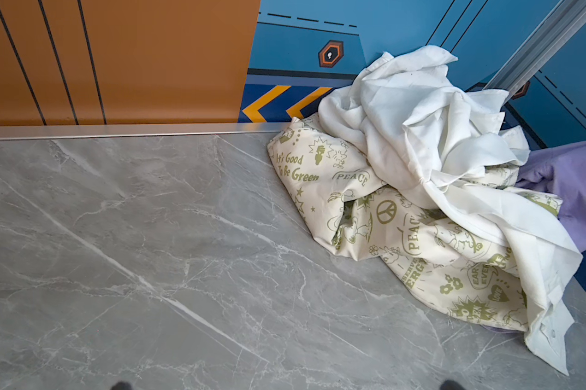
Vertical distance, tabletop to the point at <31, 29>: 4.2 inches
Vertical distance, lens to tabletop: 14.0 inches
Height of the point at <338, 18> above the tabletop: 6.3 inches
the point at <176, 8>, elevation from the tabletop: 5.7 inches
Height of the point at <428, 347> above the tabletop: 0.0 inches
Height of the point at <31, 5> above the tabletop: 5.2 inches
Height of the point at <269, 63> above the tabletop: 3.4 inches
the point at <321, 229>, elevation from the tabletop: 1.0 inches
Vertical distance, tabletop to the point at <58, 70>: 2.4 inches
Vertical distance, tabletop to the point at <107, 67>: 2.6 inches
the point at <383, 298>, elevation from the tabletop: 0.0 inches
